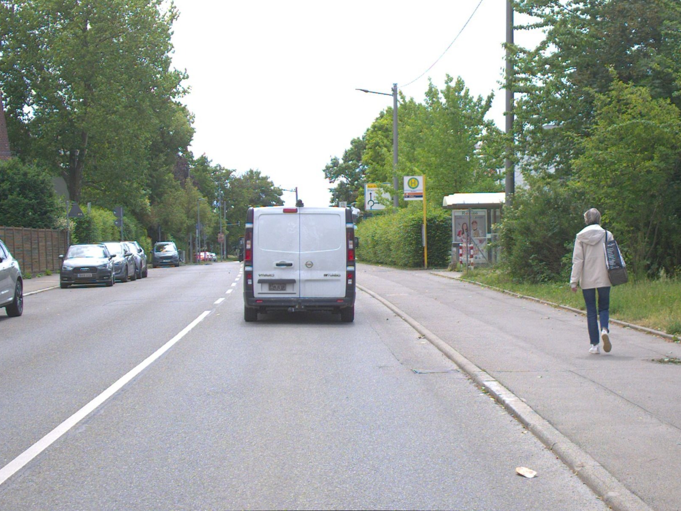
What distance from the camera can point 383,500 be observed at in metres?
8.31

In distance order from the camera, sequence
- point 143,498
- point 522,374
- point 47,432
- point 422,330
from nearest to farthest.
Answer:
point 143,498, point 47,432, point 522,374, point 422,330

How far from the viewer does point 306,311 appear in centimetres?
2304

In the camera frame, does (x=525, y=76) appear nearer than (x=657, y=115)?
No

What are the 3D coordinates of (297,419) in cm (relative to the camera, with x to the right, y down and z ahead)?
(-35, 132, 1184)

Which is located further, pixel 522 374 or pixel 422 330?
pixel 422 330

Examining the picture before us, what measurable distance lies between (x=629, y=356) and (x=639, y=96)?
41.8 ft

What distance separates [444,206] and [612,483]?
160 ft

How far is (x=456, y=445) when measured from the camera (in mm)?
10519

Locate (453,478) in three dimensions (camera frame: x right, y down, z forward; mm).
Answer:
(704, 1385, 9123)

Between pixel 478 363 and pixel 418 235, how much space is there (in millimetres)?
40371

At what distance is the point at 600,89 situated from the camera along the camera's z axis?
34.2 metres

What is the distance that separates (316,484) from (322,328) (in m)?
14.3

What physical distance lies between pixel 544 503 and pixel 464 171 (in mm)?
52925

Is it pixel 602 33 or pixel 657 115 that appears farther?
pixel 602 33

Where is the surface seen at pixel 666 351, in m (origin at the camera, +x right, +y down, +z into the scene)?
(3.94, 1.15, 17.61)

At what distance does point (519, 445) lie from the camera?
34.4ft

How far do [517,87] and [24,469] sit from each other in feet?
91.6

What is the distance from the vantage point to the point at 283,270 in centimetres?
2315

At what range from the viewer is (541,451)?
10.2m

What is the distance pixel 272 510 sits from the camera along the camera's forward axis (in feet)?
26.4

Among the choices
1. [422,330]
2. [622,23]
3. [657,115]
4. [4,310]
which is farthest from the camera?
[622,23]

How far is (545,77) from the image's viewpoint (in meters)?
35.7
